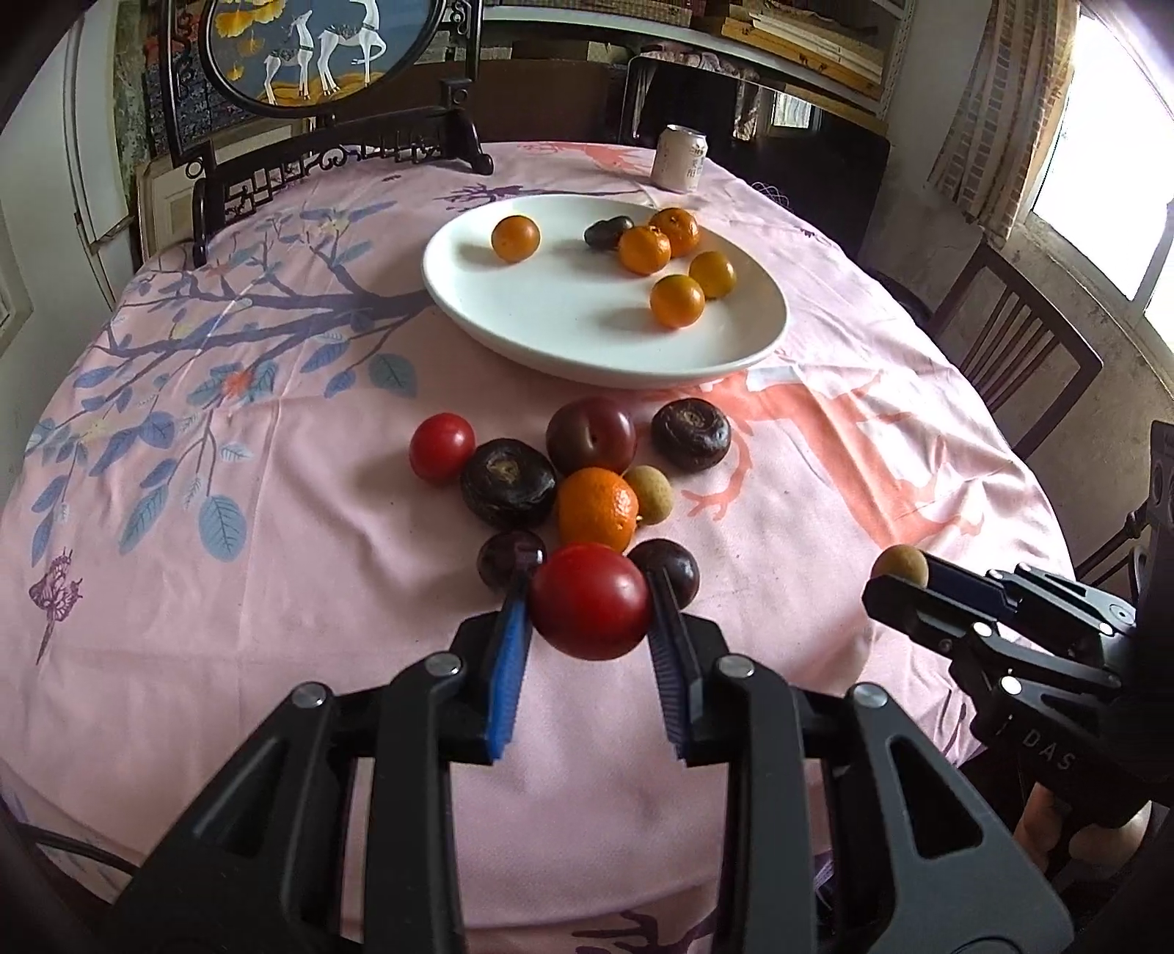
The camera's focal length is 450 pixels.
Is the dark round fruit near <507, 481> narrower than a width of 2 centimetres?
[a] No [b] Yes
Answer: a
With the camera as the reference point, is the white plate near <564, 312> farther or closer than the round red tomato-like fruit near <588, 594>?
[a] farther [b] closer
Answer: a
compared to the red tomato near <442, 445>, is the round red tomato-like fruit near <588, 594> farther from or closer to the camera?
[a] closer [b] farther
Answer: a
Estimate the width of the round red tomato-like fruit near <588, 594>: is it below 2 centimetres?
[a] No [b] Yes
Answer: a
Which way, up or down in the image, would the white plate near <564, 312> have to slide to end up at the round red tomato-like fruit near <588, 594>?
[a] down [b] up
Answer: a
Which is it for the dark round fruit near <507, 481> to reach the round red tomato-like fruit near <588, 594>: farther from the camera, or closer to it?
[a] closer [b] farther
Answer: a
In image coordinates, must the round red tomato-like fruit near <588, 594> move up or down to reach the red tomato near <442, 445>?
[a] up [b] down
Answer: a
